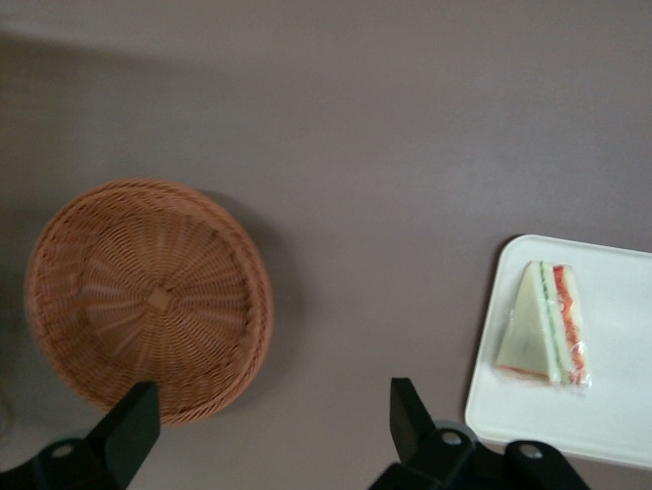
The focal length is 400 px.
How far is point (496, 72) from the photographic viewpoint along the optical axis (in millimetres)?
449

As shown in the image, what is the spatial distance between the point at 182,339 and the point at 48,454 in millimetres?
424

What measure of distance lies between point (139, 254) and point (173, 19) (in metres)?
0.28

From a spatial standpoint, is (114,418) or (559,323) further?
(559,323)

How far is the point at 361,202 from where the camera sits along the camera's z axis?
1.566ft

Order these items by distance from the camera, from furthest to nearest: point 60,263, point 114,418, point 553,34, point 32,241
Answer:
1. point 32,241
2. point 60,263
3. point 553,34
4. point 114,418

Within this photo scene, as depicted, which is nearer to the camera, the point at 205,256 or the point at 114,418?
the point at 114,418

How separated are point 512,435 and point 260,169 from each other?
0.46m

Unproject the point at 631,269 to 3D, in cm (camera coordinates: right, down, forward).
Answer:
(36.0, 2.8, 46.2)

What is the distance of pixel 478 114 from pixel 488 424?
38.3 cm

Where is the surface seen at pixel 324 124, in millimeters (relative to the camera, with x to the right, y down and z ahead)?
(-1, -141, 469)

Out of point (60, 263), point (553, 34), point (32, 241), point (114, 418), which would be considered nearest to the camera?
point (114, 418)

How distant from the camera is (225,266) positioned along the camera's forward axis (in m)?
0.48

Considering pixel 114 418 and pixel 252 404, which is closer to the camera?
pixel 114 418

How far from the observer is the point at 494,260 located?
475 millimetres

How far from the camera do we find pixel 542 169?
0.46 m

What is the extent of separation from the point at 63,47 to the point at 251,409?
50.3cm

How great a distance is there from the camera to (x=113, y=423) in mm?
112

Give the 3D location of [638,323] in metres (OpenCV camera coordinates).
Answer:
(0.375, 0.094, 0.469)

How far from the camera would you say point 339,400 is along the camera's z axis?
0.51 meters

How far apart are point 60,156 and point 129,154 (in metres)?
0.09

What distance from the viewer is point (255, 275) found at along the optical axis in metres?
0.44

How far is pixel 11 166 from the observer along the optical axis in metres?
0.50
